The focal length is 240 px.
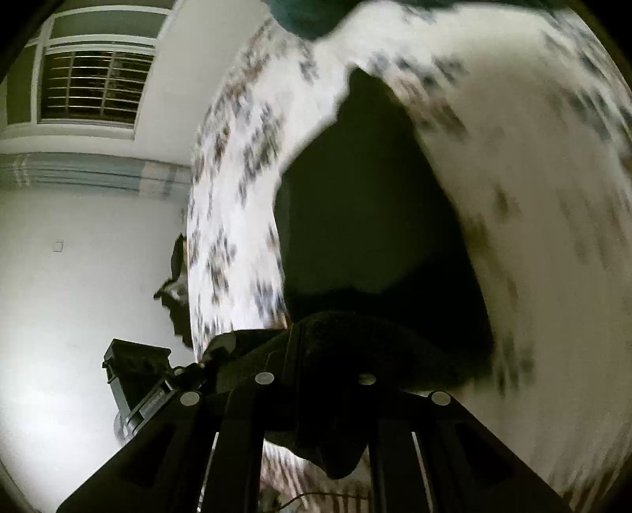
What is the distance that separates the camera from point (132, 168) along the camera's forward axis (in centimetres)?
141.9

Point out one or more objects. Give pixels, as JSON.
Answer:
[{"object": "barred window", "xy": [95, 87]}, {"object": "bedspread", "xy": [533, 197]}]

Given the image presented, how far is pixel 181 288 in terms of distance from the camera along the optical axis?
1.507 metres

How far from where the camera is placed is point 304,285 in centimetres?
28.2

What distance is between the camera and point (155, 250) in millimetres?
1750

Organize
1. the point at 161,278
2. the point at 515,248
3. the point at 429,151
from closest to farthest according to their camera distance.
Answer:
the point at 515,248 → the point at 429,151 → the point at 161,278

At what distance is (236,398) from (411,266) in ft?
0.524

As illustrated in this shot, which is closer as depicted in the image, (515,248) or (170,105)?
(515,248)

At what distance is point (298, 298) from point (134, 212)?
7.050ft

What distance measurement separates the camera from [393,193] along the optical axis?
19.6 cm

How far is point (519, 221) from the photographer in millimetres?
113

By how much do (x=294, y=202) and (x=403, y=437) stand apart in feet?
0.963

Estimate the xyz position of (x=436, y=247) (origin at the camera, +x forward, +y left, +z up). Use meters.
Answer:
(0.165, -0.093, 0.015)

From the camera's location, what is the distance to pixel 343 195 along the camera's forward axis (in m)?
0.246

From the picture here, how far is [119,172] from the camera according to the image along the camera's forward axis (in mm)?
1341

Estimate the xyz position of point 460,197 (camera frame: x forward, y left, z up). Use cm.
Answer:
(14.9, -10.7, 5.1)

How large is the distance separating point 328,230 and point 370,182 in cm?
7.2
